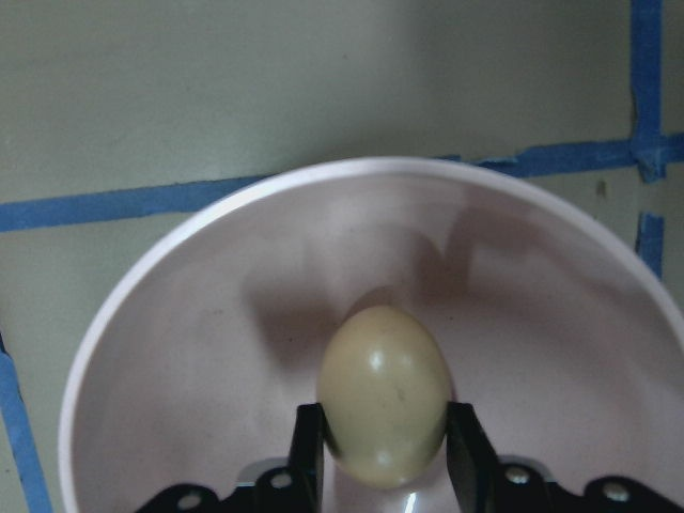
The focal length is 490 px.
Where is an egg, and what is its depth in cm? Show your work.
Position in the image: (383, 378)
Edge pixels: (366, 483), (399, 310)
Size in pixels = √((399 − 366)² + (483 − 310)²) = 176 px
Actual size ≈ 5.3 cm
Depth = focal length × actual size / size in pixels = 490 × 5.3 / 176 = 14.8 cm
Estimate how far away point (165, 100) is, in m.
0.162
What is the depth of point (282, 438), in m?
0.179
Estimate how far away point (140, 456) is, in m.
0.136
